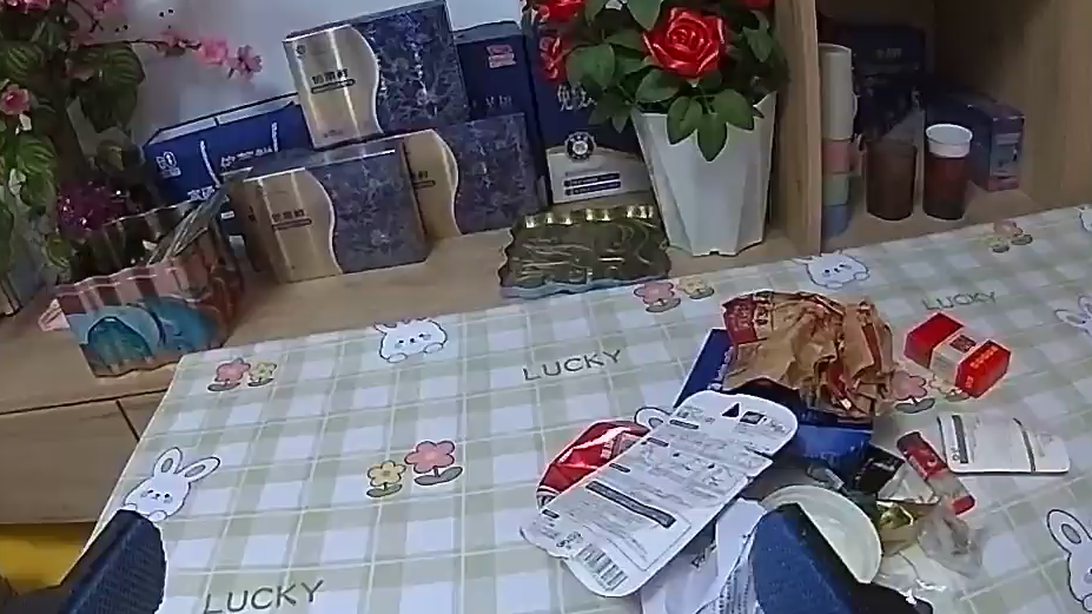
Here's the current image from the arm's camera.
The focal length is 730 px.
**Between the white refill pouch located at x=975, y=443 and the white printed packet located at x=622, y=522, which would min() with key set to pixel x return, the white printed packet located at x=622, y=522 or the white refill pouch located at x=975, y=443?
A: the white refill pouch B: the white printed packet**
B

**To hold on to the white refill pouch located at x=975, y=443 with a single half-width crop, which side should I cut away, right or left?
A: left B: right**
A

